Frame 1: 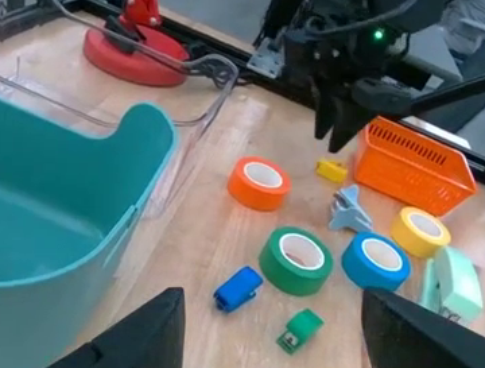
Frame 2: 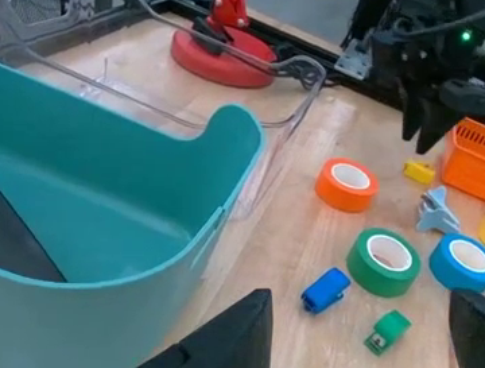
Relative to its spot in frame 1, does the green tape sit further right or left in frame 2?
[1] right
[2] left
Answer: 1
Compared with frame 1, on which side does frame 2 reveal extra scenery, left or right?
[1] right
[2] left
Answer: 2
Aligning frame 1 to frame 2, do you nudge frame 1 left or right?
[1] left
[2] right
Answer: 2
